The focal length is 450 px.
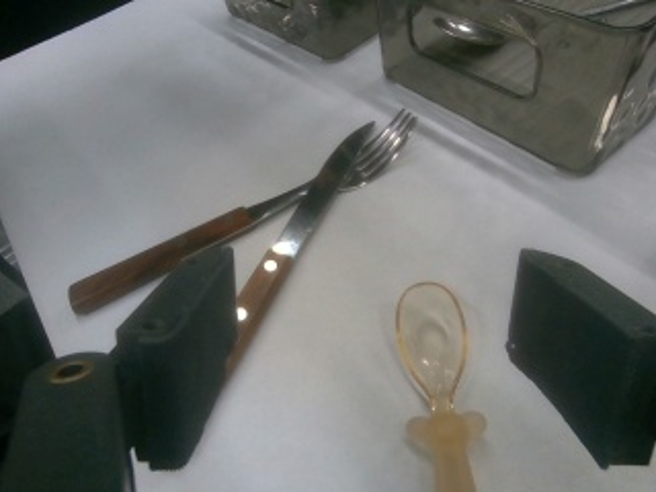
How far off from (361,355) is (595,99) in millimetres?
146

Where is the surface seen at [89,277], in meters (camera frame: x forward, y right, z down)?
(0.225, -0.120, 0.016)

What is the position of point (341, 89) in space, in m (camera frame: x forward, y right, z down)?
(0.303, 0.009, -0.107)

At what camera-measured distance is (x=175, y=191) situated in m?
0.270

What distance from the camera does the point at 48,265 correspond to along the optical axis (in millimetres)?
251

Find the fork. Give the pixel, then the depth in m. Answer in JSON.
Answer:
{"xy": [238, 220], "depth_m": 0.233}

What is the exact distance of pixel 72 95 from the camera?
0.364 meters

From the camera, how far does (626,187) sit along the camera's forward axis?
211mm

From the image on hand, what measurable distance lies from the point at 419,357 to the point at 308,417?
1.96 inches

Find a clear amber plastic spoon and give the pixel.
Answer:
(433, 333)

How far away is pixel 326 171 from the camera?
250 millimetres

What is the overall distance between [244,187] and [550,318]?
0.203 metres

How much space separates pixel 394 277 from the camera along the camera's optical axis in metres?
0.205

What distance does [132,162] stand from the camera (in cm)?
29.5

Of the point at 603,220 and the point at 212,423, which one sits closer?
the point at 212,423

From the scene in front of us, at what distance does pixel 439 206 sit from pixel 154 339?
182 millimetres

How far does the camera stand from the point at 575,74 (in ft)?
0.604

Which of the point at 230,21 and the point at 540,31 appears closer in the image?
the point at 540,31

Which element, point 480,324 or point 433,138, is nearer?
point 480,324
